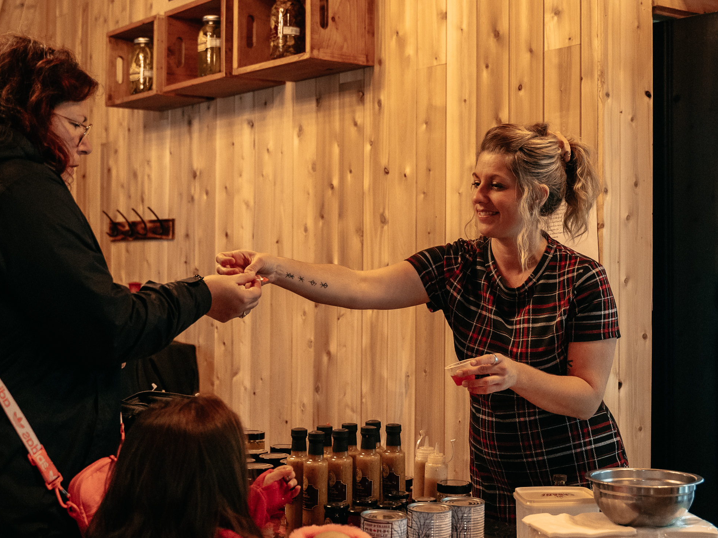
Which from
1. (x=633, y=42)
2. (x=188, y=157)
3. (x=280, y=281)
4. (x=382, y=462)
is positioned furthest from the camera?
(x=188, y=157)

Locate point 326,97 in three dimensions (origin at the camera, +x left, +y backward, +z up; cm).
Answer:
(13, -323, 72)

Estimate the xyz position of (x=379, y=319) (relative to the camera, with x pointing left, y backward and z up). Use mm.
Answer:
(-80, -3045, -197)

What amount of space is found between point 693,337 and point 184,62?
102 inches

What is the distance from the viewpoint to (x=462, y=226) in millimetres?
2753

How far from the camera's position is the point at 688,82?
8.50ft

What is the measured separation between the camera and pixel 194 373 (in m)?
3.80

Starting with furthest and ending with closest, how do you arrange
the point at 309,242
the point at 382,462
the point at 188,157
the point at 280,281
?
1. the point at 188,157
2. the point at 309,242
3. the point at 280,281
4. the point at 382,462

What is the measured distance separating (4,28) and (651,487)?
5.05 meters

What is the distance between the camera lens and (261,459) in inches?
63.0

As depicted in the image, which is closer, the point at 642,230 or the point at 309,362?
the point at 642,230

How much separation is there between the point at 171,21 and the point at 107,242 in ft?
4.81

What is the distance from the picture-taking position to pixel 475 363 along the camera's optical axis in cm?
161

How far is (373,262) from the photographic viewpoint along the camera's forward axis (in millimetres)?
3060

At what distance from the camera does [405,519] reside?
1341 millimetres

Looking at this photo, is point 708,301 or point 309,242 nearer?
point 708,301

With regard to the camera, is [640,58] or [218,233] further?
[218,233]

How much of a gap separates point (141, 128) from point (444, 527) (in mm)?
3444

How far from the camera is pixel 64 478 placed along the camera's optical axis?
4.43 feet

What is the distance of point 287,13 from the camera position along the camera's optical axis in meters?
3.06

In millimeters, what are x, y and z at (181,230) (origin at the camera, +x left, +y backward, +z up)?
(913, -3987, 199)

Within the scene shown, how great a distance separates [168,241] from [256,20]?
133 centimetres

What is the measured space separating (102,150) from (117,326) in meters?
3.52
